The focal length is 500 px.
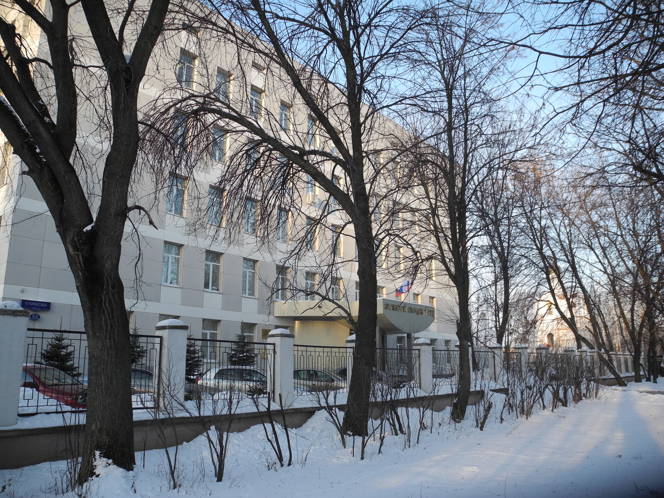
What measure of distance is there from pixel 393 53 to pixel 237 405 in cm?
722

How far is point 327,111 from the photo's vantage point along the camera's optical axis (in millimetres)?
9766

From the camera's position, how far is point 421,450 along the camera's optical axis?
31.0 feet

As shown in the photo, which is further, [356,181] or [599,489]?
[356,181]

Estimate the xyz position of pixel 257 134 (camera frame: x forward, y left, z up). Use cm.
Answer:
(977, 146, 225)

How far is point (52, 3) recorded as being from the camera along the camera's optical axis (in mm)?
7371

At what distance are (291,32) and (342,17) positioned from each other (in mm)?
1212

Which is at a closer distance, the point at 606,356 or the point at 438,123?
the point at 438,123

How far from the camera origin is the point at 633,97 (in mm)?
7086

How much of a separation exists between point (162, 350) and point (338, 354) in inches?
198

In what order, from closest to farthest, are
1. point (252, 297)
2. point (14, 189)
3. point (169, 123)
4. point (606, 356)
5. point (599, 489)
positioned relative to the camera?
point (599, 489) < point (169, 123) < point (14, 189) < point (252, 297) < point (606, 356)

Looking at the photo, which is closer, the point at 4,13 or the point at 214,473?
the point at 214,473

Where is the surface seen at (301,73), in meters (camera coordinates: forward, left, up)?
(9.60, 0.59, 3.38)

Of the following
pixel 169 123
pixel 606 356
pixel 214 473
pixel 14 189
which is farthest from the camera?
pixel 606 356

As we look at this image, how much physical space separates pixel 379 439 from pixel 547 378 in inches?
332

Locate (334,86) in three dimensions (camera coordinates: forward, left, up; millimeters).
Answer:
(10125, -46, 3301)

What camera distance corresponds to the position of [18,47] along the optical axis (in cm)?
725

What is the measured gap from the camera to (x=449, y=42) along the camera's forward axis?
31.3ft

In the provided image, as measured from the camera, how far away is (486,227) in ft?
47.2

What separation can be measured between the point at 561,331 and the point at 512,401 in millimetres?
51630

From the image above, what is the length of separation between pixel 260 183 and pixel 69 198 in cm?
455

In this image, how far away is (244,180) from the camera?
1014 cm

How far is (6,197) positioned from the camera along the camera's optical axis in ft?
55.7
